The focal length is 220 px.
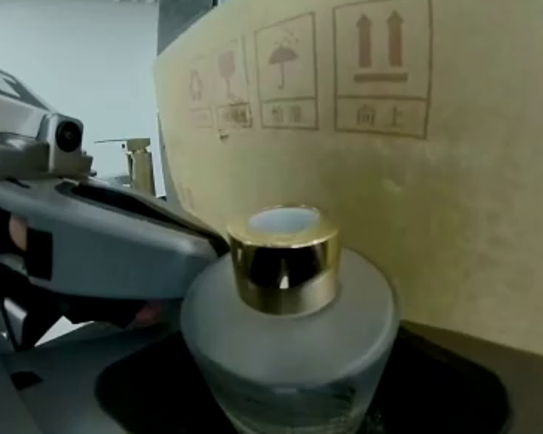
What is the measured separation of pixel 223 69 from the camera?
165 millimetres

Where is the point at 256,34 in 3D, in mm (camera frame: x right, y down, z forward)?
(-13, -121, 126)

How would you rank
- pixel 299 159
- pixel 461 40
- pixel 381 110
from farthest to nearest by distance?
1. pixel 299 159
2. pixel 381 110
3. pixel 461 40

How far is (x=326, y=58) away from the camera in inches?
4.01

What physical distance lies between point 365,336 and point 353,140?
0.312 feet

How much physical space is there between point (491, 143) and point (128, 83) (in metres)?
2.52

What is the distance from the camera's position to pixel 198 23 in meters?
0.17

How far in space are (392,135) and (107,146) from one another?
2413 mm

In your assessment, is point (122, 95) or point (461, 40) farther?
point (122, 95)

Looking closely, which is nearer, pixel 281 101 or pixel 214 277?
pixel 214 277

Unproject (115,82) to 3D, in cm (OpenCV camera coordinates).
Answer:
(-146.0, -121.2, 169.7)

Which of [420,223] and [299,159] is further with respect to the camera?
[299,159]

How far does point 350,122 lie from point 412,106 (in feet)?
0.11

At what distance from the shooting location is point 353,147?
11.4 cm

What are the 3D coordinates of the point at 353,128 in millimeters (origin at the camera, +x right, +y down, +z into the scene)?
(43, -47, 110)

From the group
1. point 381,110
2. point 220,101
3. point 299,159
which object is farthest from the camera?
point 220,101

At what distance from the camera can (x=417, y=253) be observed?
0.11 metres

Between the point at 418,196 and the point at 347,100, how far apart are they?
6.2 centimetres

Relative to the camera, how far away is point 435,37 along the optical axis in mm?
65

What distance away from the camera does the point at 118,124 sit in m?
1.85

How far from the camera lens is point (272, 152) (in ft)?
0.52

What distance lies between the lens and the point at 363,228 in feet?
0.43

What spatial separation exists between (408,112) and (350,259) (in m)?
0.07
